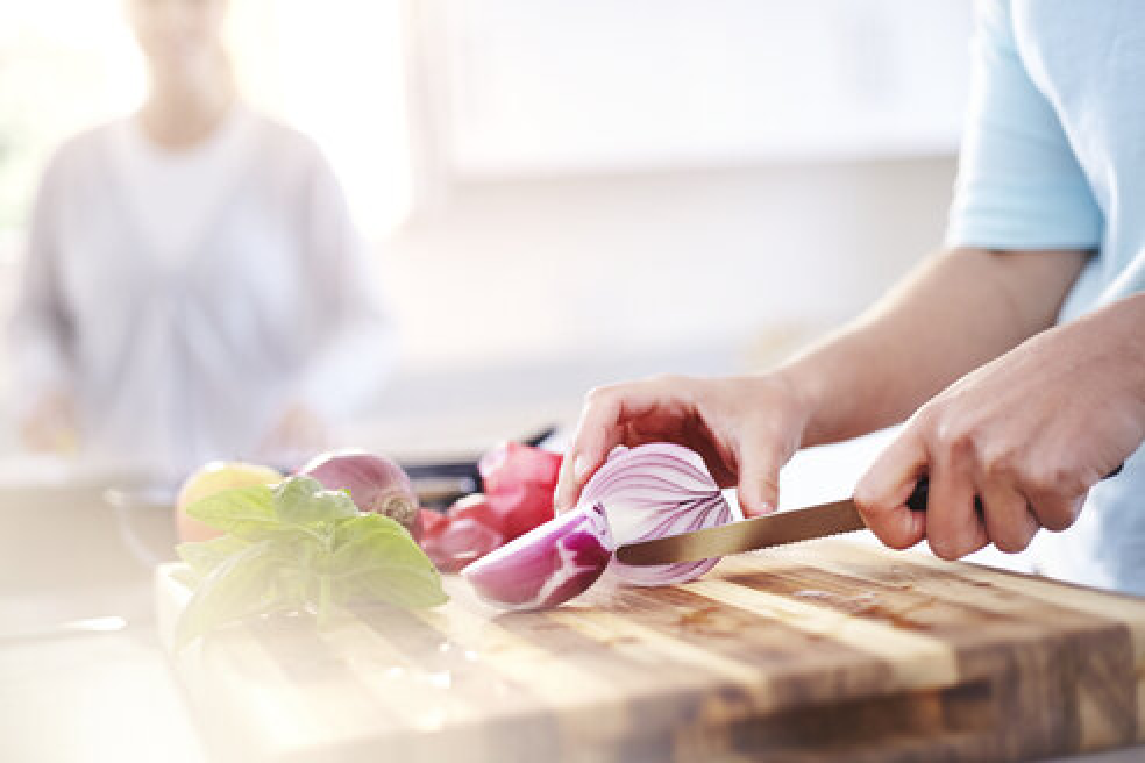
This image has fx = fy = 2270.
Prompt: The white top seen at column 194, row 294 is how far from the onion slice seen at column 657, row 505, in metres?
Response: That's roughly 1.57 metres.

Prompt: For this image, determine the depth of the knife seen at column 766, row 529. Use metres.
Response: About 1.17 metres from the camera.

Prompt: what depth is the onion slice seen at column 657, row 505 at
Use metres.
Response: Its depth is about 1.23 metres.

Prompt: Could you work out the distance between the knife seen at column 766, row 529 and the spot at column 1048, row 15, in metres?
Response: My estimate is 0.39 metres.

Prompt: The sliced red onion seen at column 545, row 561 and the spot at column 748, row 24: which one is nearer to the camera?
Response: It's the sliced red onion seen at column 545, row 561.

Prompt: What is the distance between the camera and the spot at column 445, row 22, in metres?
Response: Roughly 3.60 metres from the viewpoint.

